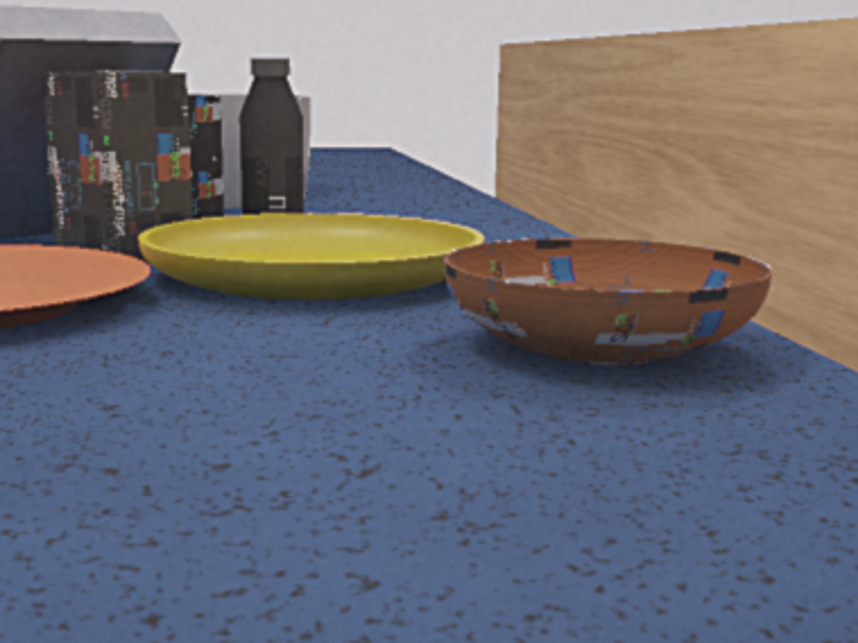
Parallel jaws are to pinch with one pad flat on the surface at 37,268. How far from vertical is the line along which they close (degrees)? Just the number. 19
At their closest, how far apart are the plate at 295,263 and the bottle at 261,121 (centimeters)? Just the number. 2.9
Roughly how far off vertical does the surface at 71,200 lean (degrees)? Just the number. 0
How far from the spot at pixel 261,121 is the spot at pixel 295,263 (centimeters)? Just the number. 25.5
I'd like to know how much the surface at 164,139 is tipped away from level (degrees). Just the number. 90
